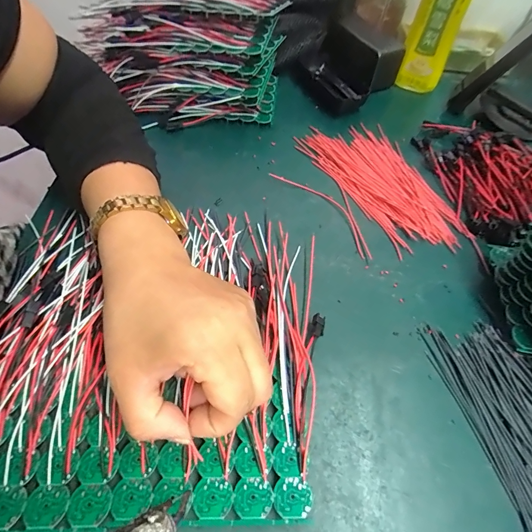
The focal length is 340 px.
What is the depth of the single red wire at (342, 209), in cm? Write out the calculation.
Endpoints: (272, 173), (368, 259)
Actual span: about 12.4 cm
Apparent span = sqrt((368 - 272)^2 + (259 - 173)^2) = 129 px
Distance from the camera = focal length * actual span / apparent span = 340 * 12.4 / 129 = 32.7 cm
